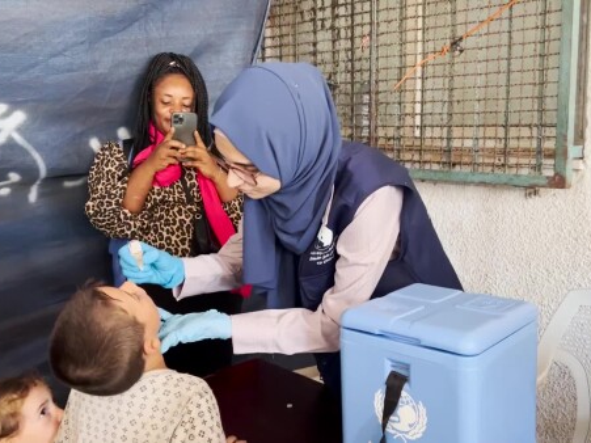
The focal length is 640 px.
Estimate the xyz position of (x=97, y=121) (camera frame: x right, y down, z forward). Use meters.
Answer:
(-0.53, -0.27, 1.75)

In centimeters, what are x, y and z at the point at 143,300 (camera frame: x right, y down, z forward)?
(-27, 14, 117)

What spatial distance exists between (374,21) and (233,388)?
1308 mm

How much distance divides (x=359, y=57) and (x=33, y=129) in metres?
1.07

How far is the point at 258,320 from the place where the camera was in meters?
1.21

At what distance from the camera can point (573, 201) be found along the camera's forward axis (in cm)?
167

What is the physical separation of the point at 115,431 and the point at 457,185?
4.19ft

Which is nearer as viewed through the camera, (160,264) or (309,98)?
(309,98)

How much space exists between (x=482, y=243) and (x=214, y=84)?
94 centimetres

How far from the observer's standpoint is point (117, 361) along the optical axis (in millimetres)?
1033

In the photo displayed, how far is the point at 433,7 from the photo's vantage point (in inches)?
77.0

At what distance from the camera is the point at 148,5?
5.73ft

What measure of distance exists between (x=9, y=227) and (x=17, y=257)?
3.3 inches

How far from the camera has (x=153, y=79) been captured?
5.79ft

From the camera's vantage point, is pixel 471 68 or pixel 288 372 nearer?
pixel 288 372

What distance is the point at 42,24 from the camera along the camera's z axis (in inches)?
61.8

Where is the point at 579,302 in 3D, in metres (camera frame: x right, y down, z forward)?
(0.61, 0.17, 1.33)

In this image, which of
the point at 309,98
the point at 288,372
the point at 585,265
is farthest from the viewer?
the point at 585,265

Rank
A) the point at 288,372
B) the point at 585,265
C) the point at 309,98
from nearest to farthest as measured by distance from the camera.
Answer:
the point at 309,98
the point at 288,372
the point at 585,265

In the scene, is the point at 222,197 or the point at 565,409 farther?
the point at 222,197

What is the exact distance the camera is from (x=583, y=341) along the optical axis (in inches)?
51.9

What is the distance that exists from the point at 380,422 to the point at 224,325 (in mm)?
452

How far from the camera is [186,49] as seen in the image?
1.86 m
